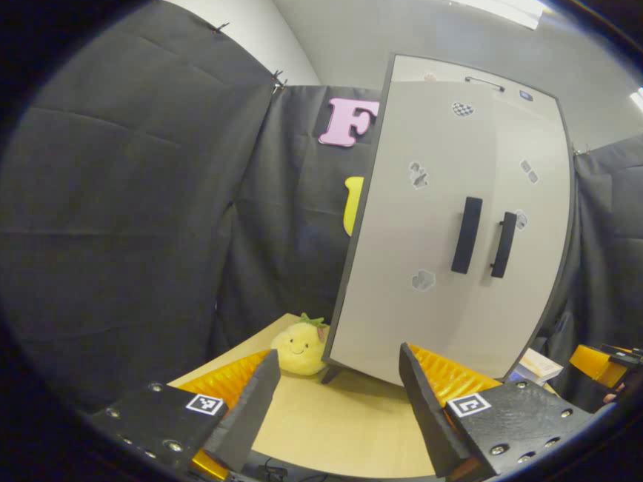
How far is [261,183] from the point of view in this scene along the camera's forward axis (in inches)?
43.28

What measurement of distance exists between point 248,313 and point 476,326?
3.442 ft

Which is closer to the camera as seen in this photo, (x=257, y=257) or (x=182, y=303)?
(x=182, y=303)

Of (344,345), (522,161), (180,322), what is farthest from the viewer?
(180,322)

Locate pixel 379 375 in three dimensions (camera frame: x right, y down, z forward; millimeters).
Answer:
(134, 374, 480)

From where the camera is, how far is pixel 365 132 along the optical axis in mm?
1021

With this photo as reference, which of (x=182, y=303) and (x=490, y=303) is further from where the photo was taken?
(x=182, y=303)

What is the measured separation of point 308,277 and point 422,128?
34.10 inches

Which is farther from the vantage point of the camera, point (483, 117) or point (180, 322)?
point (180, 322)

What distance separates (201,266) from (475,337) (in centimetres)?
106.0

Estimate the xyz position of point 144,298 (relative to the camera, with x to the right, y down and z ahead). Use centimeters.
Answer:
(-69.4, 25.3, 70.2)

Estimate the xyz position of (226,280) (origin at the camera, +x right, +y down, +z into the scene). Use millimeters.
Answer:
(-495, 231, 1143)

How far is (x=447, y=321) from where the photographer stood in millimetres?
417

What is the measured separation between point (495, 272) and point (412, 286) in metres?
0.176

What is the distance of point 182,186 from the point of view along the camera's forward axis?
809 mm

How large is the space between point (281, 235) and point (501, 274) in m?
0.913

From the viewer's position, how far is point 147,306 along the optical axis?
0.718 meters

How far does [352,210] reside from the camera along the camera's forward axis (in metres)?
1.023

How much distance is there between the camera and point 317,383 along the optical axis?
624 millimetres

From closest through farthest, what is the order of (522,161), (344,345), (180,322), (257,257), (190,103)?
(522,161)
(344,345)
(190,103)
(180,322)
(257,257)

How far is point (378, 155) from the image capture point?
508mm

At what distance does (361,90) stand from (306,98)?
308mm

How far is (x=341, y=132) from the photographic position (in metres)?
1.051
